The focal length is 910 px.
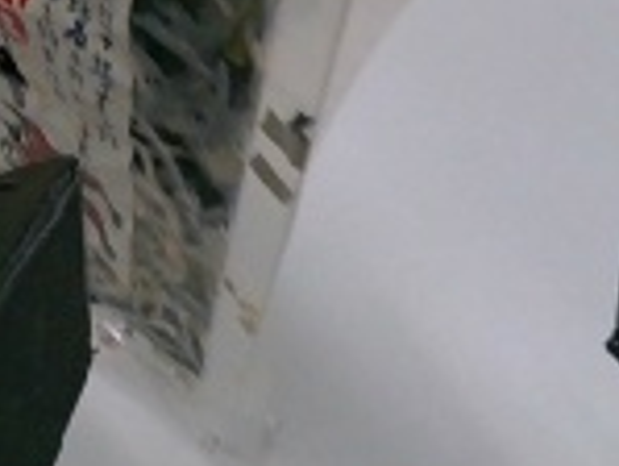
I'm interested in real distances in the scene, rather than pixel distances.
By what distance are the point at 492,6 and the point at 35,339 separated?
1.356 feet

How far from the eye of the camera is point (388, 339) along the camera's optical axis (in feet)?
1.050

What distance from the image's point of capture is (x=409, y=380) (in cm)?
31.1

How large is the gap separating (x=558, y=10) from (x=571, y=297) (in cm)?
18.6

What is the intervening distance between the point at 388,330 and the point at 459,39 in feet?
0.581

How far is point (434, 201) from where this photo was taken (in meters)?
0.365

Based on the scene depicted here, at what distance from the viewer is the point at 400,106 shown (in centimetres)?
39.9

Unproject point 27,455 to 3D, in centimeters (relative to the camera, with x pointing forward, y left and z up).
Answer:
(8.0, 2.5, -1.9)

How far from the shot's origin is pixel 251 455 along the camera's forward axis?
0.285 m

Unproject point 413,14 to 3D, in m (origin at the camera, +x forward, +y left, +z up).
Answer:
(0.444, -0.051, 0.109)

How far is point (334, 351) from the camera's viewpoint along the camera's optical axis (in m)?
0.313

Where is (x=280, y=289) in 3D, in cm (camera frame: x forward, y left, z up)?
(32.7, 1.1, -2.0)

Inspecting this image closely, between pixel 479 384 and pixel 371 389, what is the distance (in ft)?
0.124

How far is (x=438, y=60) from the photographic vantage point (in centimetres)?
42.3

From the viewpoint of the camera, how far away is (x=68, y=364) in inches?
3.62

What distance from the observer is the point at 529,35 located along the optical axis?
1.460ft

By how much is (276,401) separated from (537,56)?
0.231 m
